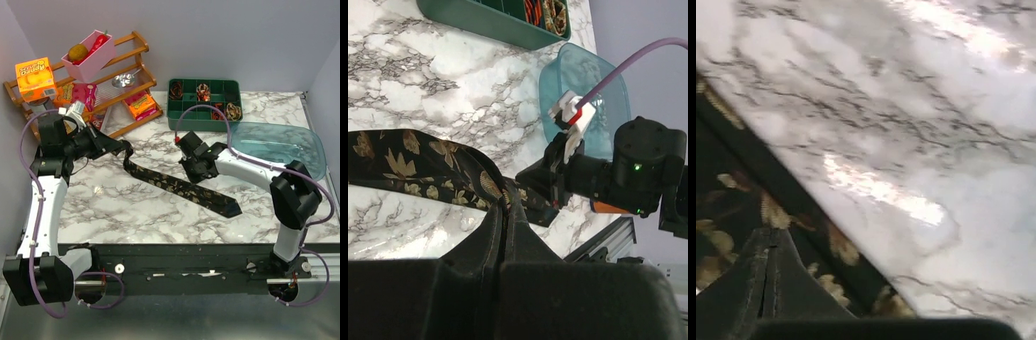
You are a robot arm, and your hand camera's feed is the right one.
which one is more distant the point at x=849, y=69 or the point at x=962, y=175
the point at x=962, y=175

If I'm looking through this camera, how far away is the point at x=753, y=138? Give it in millimetres.
179mm

Given the point at x=731, y=150 and the point at x=971, y=251, return the one farther from the camera.
the point at x=971, y=251

In this image, is the point at x=826, y=217 over 400mm away from the camera? Write 1 for yes and 0 for no.
0

How far would I have to move to get from the point at x=753, y=138 to the point at x=731, y=150 in a straight line? Give it in millimetres.
10mm

Find out if the point at x=845, y=117 is farther than 120mm from the camera
Write 1 for yes and 0 for no.
1

